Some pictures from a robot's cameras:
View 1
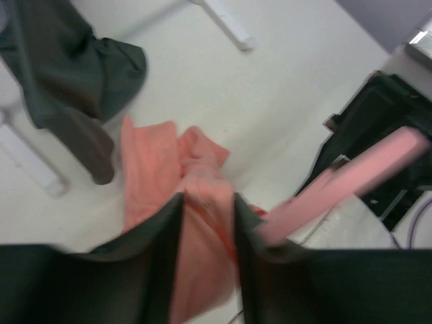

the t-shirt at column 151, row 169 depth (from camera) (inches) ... 18.4
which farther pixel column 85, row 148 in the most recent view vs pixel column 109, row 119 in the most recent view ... pixel column 109, row 119 in the most recent view
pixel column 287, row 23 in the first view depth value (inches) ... 24.9
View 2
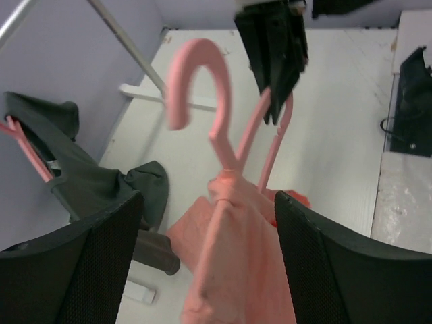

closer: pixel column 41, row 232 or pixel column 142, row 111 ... pixel column 41, row 232
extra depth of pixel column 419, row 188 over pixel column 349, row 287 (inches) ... 16.5
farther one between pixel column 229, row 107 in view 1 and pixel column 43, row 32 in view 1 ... pixel column 229, row 107 in view 1
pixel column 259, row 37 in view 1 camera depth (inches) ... 24.1
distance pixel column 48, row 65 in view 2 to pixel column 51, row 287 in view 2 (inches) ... 28.1
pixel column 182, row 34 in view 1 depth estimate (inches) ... 22.9
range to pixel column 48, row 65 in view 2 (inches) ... 24.6
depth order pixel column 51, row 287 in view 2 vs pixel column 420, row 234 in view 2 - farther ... pixel column 420, row 234 in view 2
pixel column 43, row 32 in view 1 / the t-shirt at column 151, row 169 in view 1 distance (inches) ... 9.7
